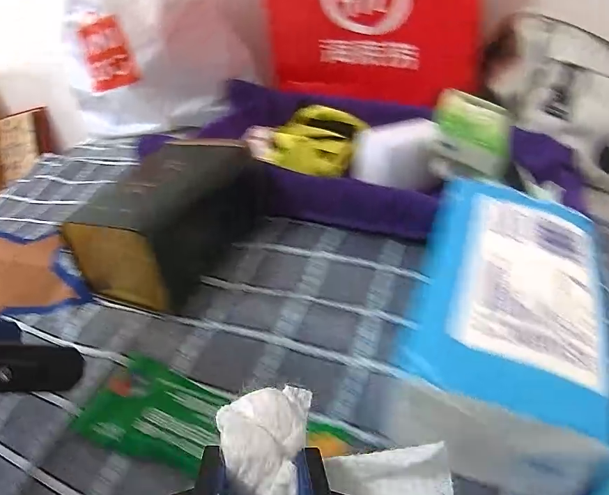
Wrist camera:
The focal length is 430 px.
**What distance is there between the flat green packet seen at column 148, row 413 and the surface at column 382, row 215?
[A] 4.2 inches
[B] 7.5 inches**
[B] 7.5 inches

**the depth at the crumpled white tissue seen at column 264, row 434?
[A] 4.3 inches
[B] 11.8 inches
[C] 7.1 inches**
[A] 4.3 inches

**Could you check if the surface at column 119, row 201 is closer to the camera than 4 inches?
[A] Yes
[B] No**
[B] No

